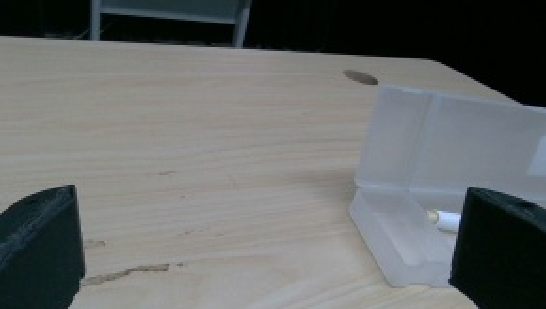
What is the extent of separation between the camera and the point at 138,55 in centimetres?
45.2

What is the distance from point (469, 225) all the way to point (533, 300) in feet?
0.07

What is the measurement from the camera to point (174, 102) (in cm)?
37.7

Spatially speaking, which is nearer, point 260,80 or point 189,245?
point 189,245

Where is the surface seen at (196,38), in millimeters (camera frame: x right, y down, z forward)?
(-433, -648, 2292)

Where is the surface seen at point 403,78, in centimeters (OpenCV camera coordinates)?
(18.4, -10.8, 61.0)

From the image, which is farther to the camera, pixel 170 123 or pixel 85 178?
pixel 170 123

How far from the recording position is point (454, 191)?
0.32 m

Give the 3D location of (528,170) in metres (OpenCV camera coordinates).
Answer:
(0.196, 0.013, 0.337)

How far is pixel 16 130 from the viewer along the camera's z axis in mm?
282

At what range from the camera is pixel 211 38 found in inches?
90.88

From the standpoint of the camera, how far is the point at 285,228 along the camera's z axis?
265mm

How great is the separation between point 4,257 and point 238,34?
209.0 cm

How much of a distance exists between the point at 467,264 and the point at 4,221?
0.323 ft

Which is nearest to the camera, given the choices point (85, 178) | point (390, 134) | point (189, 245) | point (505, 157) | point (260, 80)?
point (189, 245)

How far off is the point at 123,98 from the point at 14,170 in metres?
0.13

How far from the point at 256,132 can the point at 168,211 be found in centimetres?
13.8

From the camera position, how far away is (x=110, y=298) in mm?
188

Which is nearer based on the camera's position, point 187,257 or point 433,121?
point 187,257

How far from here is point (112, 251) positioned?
21.3 cm

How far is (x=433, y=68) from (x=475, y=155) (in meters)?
0.41

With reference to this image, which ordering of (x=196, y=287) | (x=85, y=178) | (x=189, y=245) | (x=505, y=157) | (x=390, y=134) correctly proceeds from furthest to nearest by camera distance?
(x=505, y=157) > (x=390, y=134) > (x=85, y=178) > (x=189, y=245) > (x=196, y=287)

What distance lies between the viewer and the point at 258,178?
30.7 centimetres
